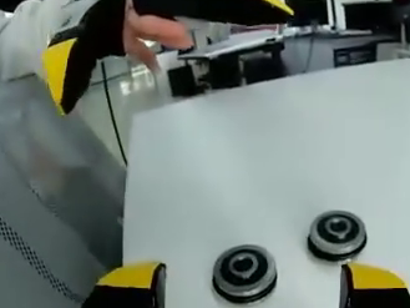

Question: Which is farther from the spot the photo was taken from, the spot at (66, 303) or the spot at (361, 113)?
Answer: The spot at (361, 113).

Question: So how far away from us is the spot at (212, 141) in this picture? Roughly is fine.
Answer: 40 cm.

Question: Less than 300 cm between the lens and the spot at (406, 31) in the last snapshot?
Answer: Yes.

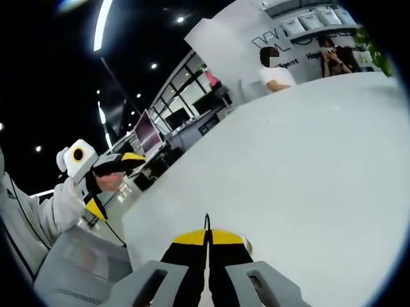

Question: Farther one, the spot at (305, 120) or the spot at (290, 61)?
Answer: The spot at (290, 61).

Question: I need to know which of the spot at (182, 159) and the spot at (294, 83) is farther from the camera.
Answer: The spot at (294, 83).

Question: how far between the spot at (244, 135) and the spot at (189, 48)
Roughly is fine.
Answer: 303 cm.

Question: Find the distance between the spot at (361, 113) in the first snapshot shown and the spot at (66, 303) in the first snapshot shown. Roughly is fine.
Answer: 47 cm.

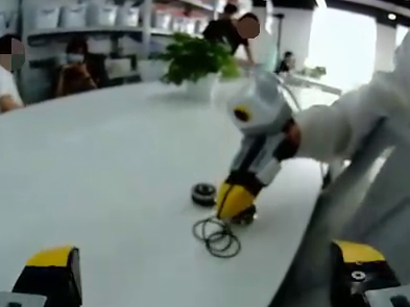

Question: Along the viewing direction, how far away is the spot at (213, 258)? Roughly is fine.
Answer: 24 cm.

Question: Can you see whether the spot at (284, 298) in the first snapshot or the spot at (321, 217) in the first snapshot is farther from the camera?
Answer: The spot at (321, 217) in the first snapshot.

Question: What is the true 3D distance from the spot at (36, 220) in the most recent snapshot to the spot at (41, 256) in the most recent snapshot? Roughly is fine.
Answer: 25 cm.

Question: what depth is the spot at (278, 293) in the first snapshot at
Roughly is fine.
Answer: 15 cm.

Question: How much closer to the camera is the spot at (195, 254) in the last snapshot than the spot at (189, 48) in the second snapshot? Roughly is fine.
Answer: 195 cm.

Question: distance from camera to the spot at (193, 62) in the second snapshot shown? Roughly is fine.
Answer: 260 cm.

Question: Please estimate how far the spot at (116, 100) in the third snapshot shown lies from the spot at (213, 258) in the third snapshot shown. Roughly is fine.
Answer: 85 cm.

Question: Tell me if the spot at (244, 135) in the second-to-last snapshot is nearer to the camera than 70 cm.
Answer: Yes.

